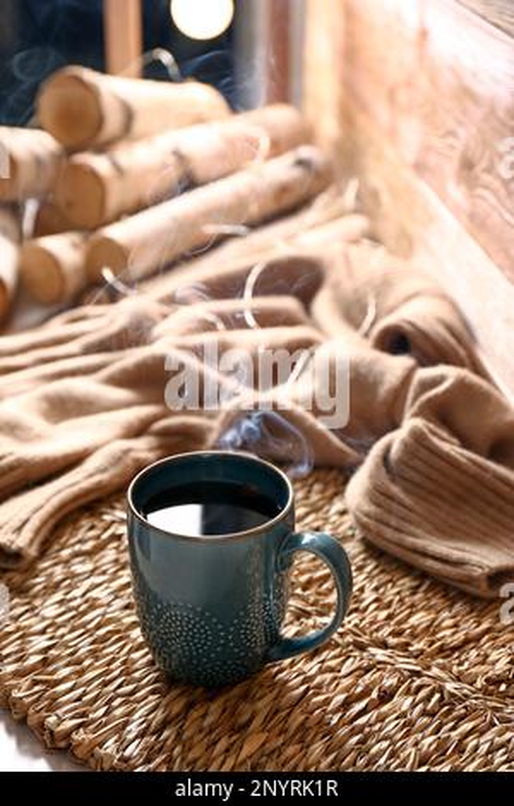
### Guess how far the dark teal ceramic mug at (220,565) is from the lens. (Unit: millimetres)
872

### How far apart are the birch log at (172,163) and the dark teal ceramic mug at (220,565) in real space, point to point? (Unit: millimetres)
482

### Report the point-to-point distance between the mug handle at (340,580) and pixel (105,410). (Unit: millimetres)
308

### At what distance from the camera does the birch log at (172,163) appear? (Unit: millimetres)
1271

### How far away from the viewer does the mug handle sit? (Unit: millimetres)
883

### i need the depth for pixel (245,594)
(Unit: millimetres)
882

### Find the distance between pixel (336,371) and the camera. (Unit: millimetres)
1141

